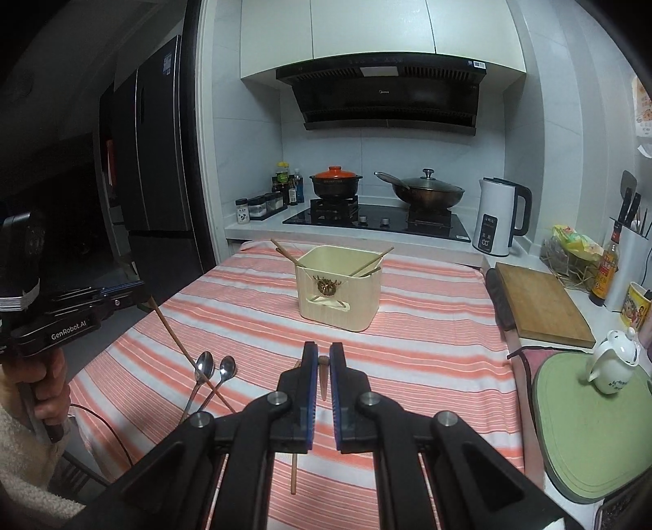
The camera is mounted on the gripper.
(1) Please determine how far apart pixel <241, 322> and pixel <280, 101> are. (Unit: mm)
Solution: approximately 1339 millimetres
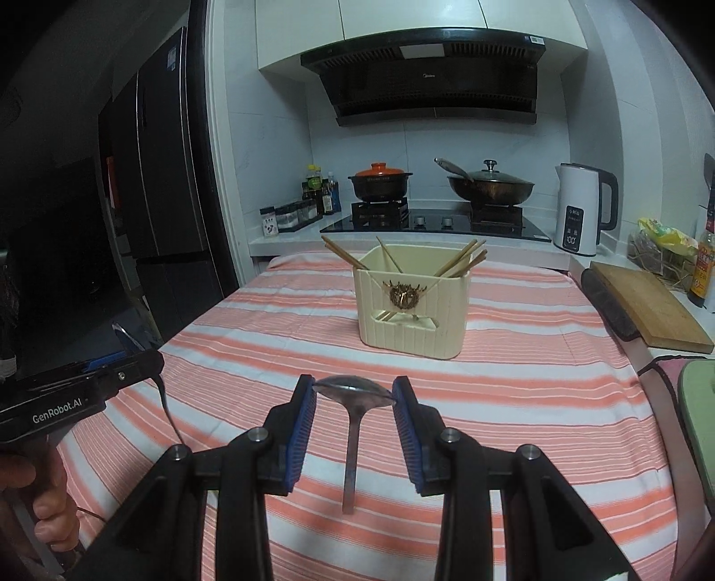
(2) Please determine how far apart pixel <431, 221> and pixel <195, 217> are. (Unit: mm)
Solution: approximately 876 millimetres
